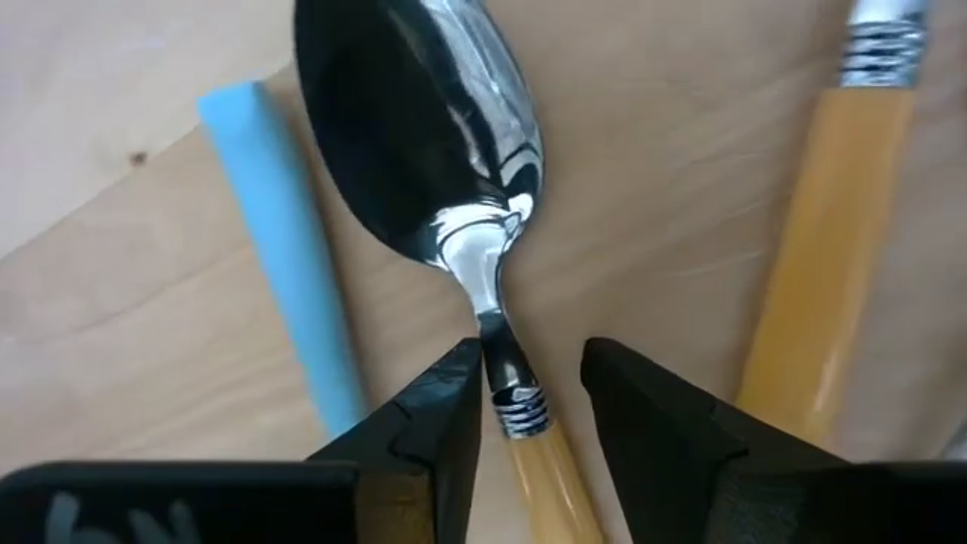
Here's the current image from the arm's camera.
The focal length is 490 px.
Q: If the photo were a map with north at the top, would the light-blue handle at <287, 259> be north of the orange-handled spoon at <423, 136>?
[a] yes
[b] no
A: [b]
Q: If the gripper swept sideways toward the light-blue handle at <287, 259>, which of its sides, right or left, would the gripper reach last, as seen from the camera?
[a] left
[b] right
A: [a]
